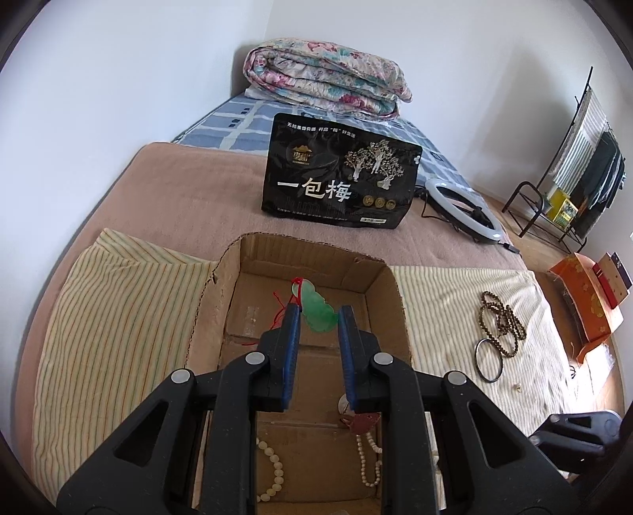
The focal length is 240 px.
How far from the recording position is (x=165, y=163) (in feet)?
1.24

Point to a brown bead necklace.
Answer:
(502,321)

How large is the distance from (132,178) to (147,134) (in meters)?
0.14

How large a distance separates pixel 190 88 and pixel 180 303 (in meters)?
0.62

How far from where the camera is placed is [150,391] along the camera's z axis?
0.506 ft

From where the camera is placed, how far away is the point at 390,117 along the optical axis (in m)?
0.99

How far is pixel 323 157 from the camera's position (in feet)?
1.07

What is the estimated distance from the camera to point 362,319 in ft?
0.87

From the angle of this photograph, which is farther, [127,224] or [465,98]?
[465,98]

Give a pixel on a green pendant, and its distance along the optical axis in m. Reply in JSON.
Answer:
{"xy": [318, 313], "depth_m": 0.125}

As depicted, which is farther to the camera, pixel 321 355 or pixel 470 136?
pixel 470 136

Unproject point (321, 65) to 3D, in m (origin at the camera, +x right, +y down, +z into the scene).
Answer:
(0.019, -0.757, 0.793)

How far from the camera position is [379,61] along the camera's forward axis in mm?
785

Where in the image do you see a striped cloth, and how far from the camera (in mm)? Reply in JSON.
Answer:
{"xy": [118, 309], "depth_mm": 191}

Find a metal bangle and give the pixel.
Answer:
[489,361]

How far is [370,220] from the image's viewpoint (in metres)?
0.38

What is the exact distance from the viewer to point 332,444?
16.5cm

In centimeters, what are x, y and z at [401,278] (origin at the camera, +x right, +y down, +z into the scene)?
(12.0, 4.1, 33.4)

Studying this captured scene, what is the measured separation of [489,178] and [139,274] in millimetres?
2336

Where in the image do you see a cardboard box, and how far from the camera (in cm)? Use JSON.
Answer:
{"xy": [221, 301], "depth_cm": 21.5}

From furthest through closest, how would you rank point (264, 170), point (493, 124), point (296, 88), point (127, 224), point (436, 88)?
point (493, 124), point (436, 88), point (296, 88), point (264, 170), point (127, 224)

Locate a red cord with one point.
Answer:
[281, 309]

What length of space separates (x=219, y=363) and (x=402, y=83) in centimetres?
112.1
